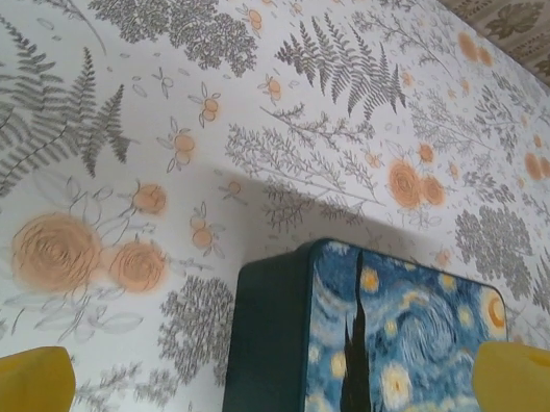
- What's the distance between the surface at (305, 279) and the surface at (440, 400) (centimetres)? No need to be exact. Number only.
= 11
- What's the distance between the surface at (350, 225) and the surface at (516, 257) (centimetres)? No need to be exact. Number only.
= 26
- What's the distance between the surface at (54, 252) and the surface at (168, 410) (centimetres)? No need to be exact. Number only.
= 10
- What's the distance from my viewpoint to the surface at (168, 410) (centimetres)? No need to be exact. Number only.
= 21
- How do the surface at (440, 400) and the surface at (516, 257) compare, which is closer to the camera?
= surface at (440, 400)
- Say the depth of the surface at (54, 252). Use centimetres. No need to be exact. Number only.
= 20
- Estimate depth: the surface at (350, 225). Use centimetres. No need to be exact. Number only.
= 32
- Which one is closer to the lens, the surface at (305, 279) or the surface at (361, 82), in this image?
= surface at (305, 279)
